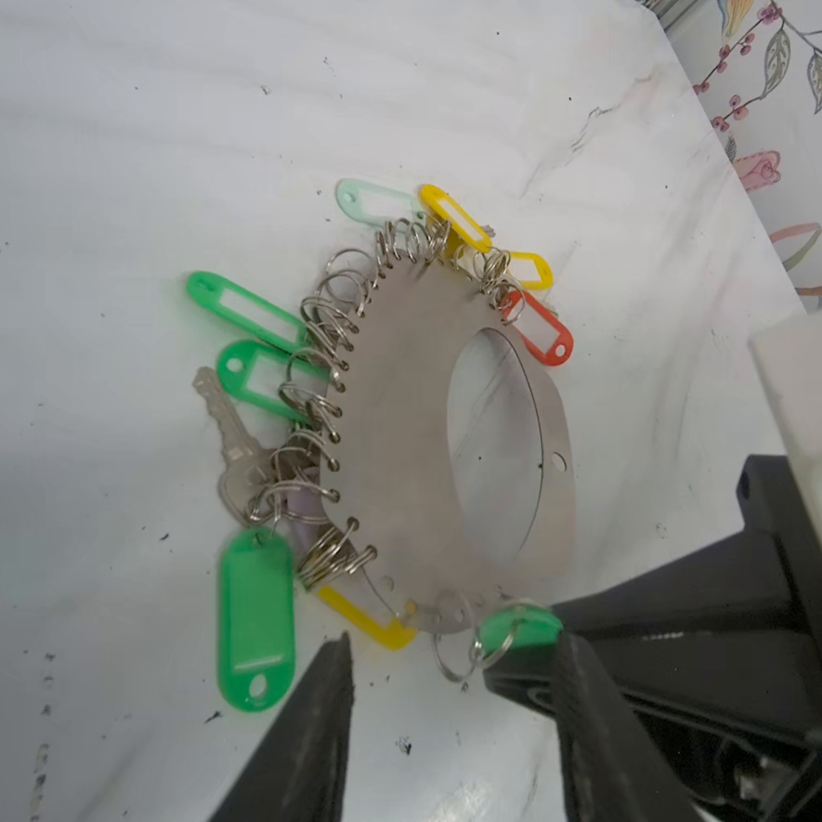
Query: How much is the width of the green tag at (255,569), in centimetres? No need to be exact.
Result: Maybe 2 cm.
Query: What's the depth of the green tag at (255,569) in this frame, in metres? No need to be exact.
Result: Depth: 0.17 m.
